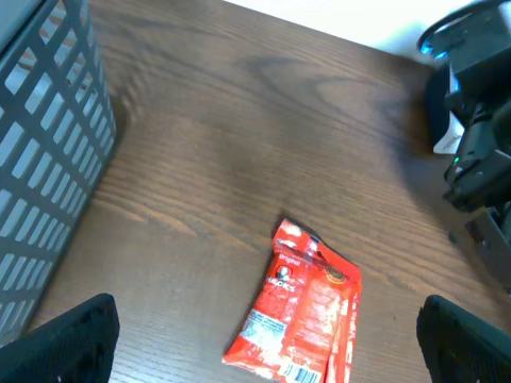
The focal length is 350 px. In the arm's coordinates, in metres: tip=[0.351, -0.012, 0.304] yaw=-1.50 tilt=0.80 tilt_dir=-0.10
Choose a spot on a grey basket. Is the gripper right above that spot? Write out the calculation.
Grey basket: at (20, 128)
Spot straight below the gripper: (213, 310)
Gap right in the picture: about -0.127 m
Gap up in the picture: about 0.099 m
Picture right, in the arm's axes = (cos(yaw), sin(yaw)) = (cos(-1.50), sin(-1.50)) = (0.071, -0.997)
Picture up, in the arm's axes = (-sin(yaw), cos(yaw)) = (0.997, 0.071)
Move = gap right * picture right + gap up * picture up = -0.127 * (0.071, -0.997) + 0.099 * (0.997, 0.071) = (0.090, 0.134) m
Goal = tip + move = (0.351, -0.012) + (0.090, 0.134) = (0.441, 0.122) m
Distance to move = sqrt(0.090^2 + 0.134^2) = 0.161 m
Lined up (within 0.02 m)? 0.161 >= 0.02, so no
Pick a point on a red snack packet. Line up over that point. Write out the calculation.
Red snack packet: at (295, 342)
Spot straight below the gripper: (213, 310)
Gap right in the picture: about 0.086 m
Gap up in the picture: about -0.031 m
Picture right, in the arm's axes = (cos(yaw), sin(yaw)) = (cos(-1.50), sin(-1.50)) = (0.071, -0.997)
Picture up, in the arm's axes = (-sin(yaw), cos(yaw)) = (0.997, 0.071)
Move = gap right * picture right + gap up * picture up = 0.086 * (0.071, -0.997) + (-0.031) * (0.997, 0.071) = (-0.025, -0.088) m
Goal = tip + move = (0.351, -0.012) + (-0.025, -0.088) = (0.326, -0.100) m
Distance to move = sqrt((-0.025)^2 + (-0.088)^2) = 0.091 m
Lined up to begin with (within 0.02 m)? 0.091 >= 0.02, so no
